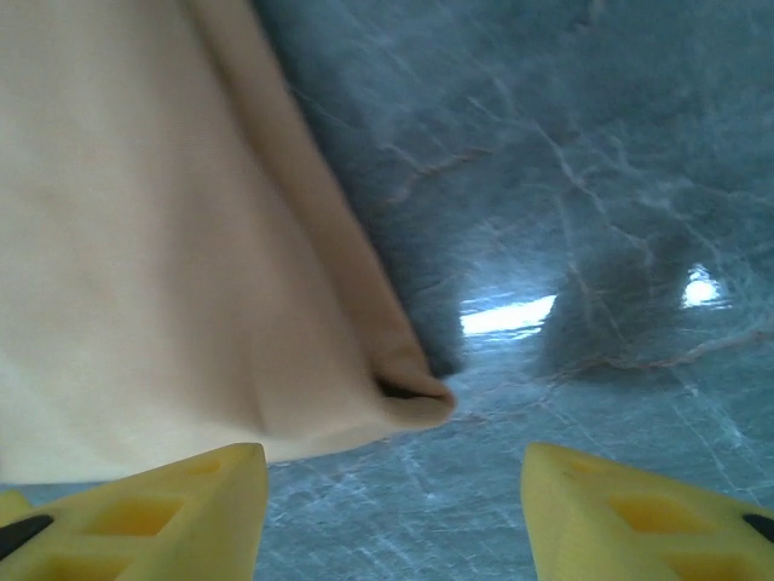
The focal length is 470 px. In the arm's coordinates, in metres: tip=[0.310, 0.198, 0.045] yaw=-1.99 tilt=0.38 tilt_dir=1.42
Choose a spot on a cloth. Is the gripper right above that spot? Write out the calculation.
Cloth: at (197, 299)
Spot straight below the gripper: (414, 419)
Gap right in the image ≈ -0.052 m
Gap up in the image ≈ 0.021 m
Image right, in the arm's axes = (cos(yaw), sin(yaw)) = (cos(-1.99), sin(-1.99)) = (-0.407, -0.913)
Image up, in the arm's axes = (-sin(yaw), cos(yaw)) = (0.913, -0.407)
Move = gap right × image right + gap up × image up = -0.052 × (-0.407, -0.913) + 0.021 × (0.913, -0.407) = (0.040, 0.039) m
Goal = tip + move = (0.310, 0.198) + (0.040, 0.039) = (0.350, 0.237) m
Distance to move = √(0.040² + 0.039²) = 0.056 m
Lined up (within 0.02 m)? 0.056 ≥ 0.02, so no
